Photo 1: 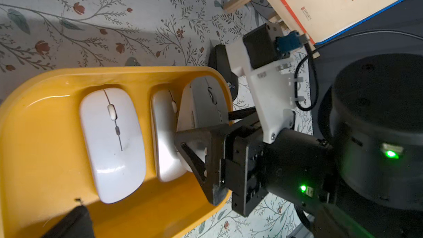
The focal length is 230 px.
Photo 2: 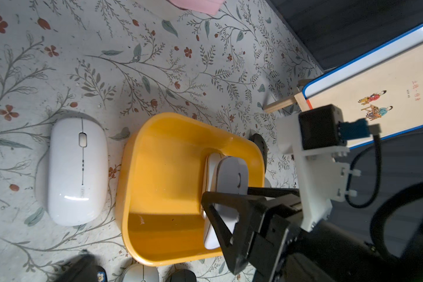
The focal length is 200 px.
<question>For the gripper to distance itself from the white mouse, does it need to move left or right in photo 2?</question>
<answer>right</answer>
